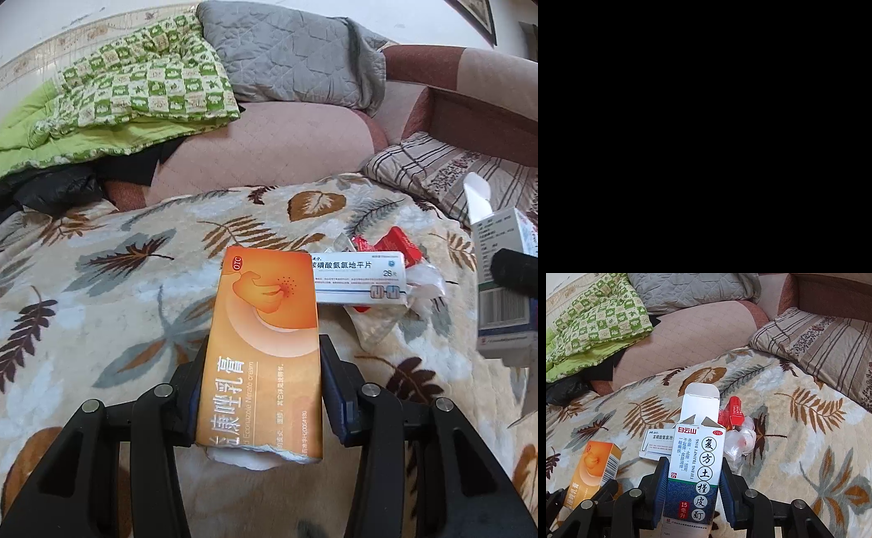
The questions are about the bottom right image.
what is distance of the pink bolster at (689, 340) to the camera -> 56.4 cm
what is distance of the point at (567, 337) to the camera -> 42.5 cm
what is distance of the green checked quilt at (598, 324) to the camera -> 43.8 cm
what is distance of the point at (703, 298) to the camera -> 61.4 cm
